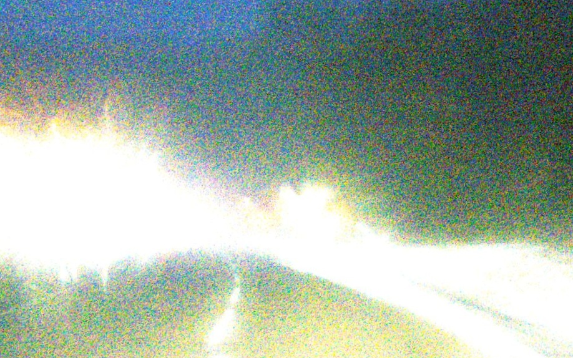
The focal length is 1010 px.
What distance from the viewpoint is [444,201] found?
38738mm

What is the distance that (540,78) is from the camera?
2868cm

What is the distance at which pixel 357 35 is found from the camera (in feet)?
167

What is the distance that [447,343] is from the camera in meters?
13.1

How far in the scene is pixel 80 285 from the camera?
76.4 feet

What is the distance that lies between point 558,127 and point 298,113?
29.1 meters

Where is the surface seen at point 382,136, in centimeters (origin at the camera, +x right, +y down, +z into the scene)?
(493, -209, 5147)

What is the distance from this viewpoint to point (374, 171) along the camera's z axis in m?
51.5

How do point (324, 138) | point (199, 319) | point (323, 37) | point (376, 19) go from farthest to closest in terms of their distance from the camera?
1. point (323, 37)
2. point (324, 138)
3. point (376, 19)
4. point (199, 319)

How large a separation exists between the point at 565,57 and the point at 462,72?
16342mm

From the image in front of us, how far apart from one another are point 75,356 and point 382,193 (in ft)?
133

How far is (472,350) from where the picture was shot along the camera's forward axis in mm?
12653

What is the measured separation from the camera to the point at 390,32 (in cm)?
4867

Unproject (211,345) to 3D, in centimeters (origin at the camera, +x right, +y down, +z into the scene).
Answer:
(-98, 208, 1323)

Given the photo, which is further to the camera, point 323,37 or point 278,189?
point 323,37

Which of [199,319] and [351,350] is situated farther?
[199,319]

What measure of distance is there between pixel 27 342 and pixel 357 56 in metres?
39.6

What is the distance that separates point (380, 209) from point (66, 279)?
29314 mm

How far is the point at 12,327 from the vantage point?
14645 millimetres

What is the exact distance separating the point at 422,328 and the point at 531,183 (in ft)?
56.4

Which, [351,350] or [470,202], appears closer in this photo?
[351,350]

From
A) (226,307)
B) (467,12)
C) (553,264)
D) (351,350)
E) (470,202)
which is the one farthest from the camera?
(470,202)

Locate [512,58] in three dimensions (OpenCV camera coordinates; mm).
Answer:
(6780, -3457, 30032)
